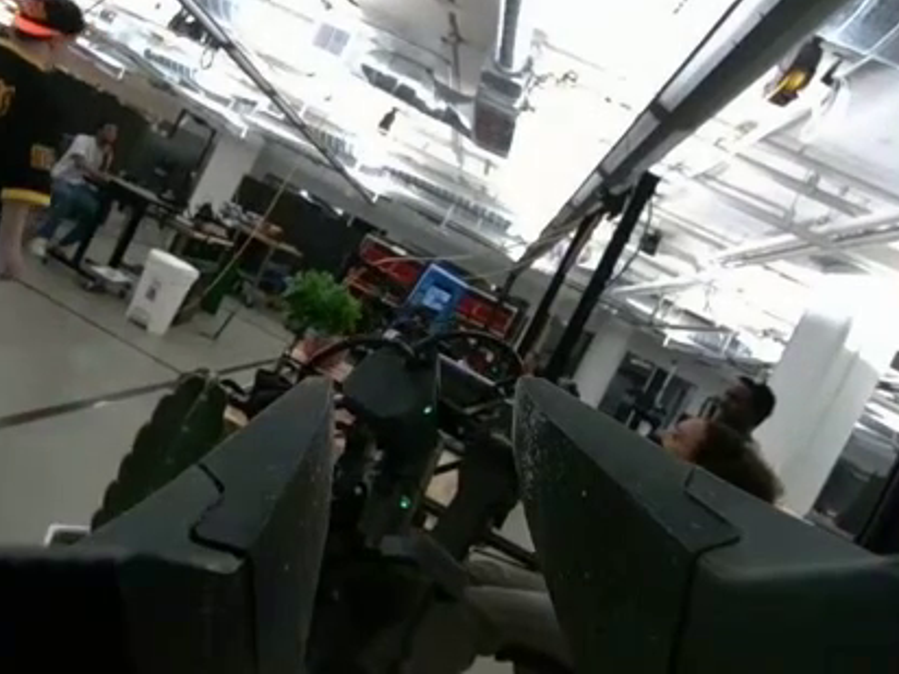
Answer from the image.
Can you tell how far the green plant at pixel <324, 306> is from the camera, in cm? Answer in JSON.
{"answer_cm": 202.7}
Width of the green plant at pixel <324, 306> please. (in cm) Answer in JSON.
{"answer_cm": 20.7}
